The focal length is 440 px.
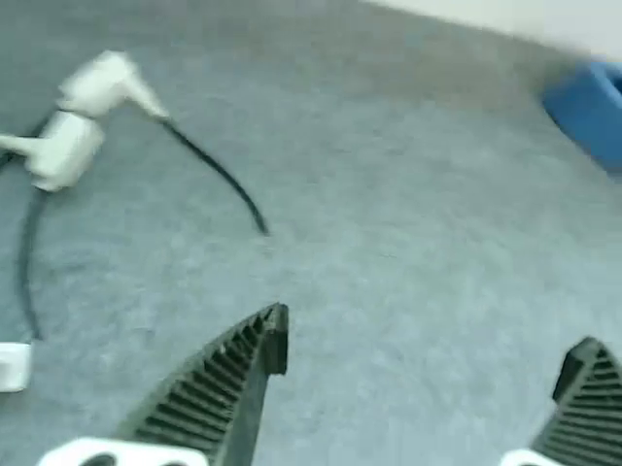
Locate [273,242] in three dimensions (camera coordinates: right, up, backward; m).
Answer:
(-0.040, -0.007, -0.349)

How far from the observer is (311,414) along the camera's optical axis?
32.2 centimetres

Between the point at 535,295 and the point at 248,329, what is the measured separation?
0.346 metres

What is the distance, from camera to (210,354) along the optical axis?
100 millimetres

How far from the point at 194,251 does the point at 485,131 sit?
292 millimetres

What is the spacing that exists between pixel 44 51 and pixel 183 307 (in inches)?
9.36

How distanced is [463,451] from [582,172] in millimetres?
289

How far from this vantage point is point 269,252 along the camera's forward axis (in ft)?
1.134

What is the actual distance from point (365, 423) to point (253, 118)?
26.2 cm

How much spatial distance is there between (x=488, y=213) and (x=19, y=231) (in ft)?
1.234

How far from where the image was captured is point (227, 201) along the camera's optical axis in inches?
13.77

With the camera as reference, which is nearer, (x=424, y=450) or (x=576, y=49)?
(x=424, y=450)

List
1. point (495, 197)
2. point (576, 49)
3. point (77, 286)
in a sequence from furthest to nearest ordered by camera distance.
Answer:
point (576, 49) > point (495, 197) > point (77, 286)

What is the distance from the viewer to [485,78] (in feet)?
1.453

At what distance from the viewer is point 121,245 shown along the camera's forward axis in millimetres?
324

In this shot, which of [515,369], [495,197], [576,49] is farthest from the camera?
[576,49]

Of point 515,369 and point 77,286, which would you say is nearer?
point 77,286

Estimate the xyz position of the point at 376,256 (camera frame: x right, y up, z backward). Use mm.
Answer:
(44, -20, -366)

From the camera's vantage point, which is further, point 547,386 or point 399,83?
point 399,83

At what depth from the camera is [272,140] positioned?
0.374m

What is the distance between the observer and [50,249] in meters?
0.314

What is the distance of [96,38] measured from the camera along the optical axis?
0.366 metres

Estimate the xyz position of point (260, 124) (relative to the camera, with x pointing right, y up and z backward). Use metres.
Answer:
(-0.054, 0.093, -0.375)
